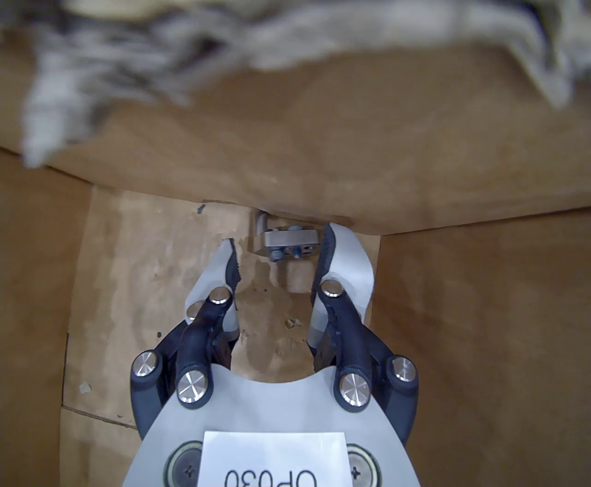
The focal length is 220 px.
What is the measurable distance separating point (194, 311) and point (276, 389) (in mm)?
43

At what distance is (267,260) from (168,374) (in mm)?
95

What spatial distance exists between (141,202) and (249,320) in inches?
4.60

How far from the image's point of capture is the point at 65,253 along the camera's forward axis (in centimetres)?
15.5

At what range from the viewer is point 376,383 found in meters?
0.072

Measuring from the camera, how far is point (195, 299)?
3.72 inches

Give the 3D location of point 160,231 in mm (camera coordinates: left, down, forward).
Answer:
(86, -5, 164)

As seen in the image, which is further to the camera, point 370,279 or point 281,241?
point 281,241

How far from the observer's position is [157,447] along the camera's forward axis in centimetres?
5.1

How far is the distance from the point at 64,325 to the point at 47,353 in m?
0.020

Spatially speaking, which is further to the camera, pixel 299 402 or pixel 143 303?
pixel 143 303

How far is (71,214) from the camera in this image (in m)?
0.157

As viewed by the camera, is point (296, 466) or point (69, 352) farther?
point (69, 352)

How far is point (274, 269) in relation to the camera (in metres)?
0.161

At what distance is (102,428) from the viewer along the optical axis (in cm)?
15.8

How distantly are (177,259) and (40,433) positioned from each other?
15.2 cm

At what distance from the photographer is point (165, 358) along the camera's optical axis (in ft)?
0.244

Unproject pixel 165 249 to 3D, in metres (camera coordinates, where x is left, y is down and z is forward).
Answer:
(0.081, 0.008, 0.163)

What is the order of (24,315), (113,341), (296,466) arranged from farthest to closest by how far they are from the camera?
(113,341) > (24,315) > (296,466)

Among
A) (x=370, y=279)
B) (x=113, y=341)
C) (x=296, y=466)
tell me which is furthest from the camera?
(x=113, y=341)

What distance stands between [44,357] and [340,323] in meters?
0.198

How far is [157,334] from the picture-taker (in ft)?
0.529

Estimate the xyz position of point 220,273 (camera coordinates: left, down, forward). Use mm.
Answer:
(27, 16, 104)
